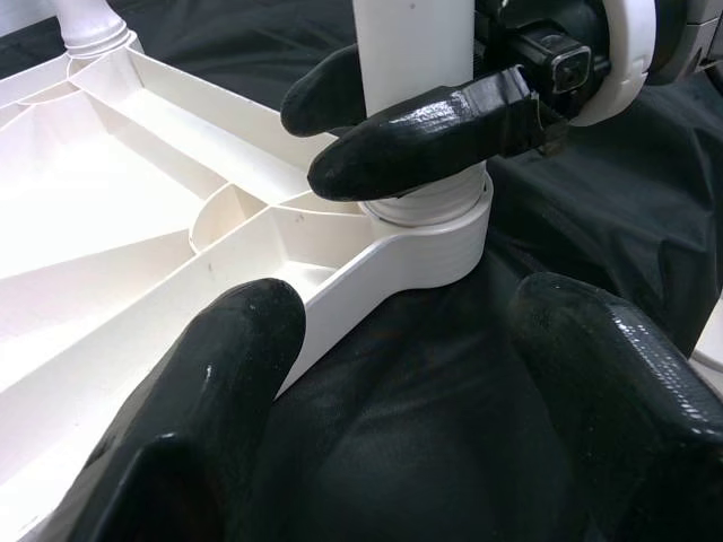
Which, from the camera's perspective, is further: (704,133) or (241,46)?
(241,46)

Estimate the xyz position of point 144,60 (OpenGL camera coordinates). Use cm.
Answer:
(-15.2, 14.1, -30.8)

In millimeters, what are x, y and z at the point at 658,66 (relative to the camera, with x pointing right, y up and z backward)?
(89, 62, -140)

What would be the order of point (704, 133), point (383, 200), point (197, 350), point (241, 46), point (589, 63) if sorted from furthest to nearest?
1. point (241, 46)
2. point (704, 133)
3. point (383, 200)
4. point (589, 63)
5. point (197, 350)

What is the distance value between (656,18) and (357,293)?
120mm

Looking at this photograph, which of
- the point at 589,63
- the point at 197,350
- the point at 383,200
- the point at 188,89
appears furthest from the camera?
the point at 188,89

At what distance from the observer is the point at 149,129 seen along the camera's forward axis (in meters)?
0.242

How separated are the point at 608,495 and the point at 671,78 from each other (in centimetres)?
13.5

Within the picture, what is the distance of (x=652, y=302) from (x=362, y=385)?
0.119 metres

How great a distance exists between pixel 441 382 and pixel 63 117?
0.922 ft

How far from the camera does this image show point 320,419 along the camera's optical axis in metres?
0.158

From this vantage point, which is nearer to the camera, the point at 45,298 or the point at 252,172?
the point at 45,298

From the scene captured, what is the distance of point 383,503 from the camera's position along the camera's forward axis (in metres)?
0.137

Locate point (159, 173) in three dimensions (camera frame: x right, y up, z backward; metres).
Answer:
(-0.114, 0.052, -0.250)

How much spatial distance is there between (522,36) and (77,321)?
188mm

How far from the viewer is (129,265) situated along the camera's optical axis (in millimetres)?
183

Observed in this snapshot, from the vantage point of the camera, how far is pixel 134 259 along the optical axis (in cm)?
18.3

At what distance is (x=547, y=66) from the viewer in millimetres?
119

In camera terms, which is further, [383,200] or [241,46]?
[241,46]

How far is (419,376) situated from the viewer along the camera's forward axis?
16.4cm

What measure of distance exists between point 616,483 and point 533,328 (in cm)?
3.1

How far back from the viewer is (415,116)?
0.392ft

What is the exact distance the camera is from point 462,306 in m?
0.181
